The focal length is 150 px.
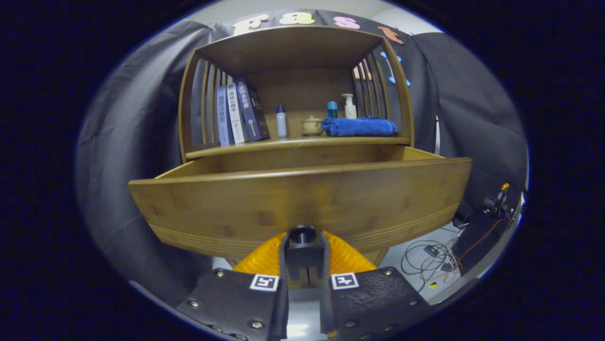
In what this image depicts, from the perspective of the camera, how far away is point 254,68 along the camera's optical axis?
472mm

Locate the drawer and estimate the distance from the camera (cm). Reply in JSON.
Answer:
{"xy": [416, 156], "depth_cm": 25.6}

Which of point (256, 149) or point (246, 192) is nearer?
point (246, 192)

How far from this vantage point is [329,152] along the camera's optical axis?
14.84 inches

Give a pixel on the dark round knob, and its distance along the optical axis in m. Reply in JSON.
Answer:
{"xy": [302, 235], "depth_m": 0.137}

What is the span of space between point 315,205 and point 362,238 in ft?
0.241

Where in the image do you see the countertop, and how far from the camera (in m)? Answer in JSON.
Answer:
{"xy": [283, 144], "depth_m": 0.287}

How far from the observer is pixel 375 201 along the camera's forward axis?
5.58 inches

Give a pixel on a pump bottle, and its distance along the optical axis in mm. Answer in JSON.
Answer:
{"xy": [350, 107], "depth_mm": 510}

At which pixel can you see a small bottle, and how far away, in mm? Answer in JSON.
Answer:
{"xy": [281, 121], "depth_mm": 510}

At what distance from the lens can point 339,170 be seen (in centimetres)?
13.2

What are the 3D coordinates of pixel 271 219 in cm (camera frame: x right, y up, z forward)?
(-3.4, -4.7, 14.0)

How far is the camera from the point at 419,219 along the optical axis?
15.3 cm

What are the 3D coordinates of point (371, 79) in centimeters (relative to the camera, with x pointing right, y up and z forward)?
(23.8, 40.8, 41.9)

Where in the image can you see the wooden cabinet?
(293,48)

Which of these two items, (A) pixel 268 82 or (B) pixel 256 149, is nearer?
(B) pixel 256 149

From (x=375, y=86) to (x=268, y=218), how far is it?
0.521m

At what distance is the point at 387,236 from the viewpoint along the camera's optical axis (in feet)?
0.505

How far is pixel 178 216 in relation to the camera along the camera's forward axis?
5.30 inches

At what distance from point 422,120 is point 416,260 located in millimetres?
997

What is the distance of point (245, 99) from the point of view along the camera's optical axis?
0.416 m

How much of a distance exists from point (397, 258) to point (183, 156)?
1.138 metres

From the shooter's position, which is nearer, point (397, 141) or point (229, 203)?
point (229, 203)
